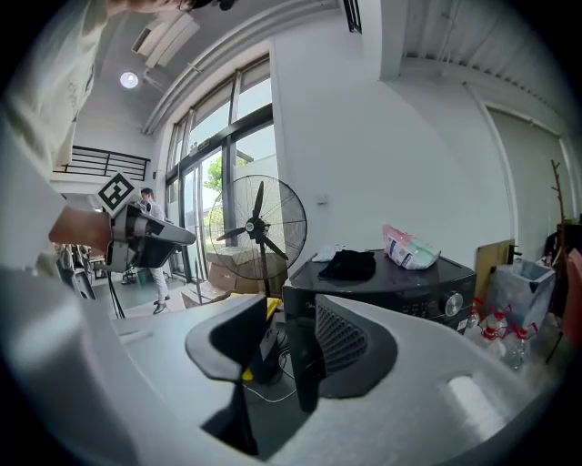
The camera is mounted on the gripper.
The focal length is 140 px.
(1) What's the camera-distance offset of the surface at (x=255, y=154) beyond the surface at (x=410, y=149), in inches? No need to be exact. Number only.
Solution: 35
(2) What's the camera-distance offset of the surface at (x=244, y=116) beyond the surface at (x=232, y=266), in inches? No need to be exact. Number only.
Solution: 15
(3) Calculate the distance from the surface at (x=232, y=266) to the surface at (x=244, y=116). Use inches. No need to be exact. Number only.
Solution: 78
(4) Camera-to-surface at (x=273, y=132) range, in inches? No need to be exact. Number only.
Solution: 60
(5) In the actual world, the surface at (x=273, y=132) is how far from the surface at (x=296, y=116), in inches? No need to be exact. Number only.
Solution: 22
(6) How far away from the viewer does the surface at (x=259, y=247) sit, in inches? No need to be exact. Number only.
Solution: 41
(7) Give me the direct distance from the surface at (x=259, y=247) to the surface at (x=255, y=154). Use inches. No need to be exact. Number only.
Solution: 51
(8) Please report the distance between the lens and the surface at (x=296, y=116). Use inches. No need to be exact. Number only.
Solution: 43
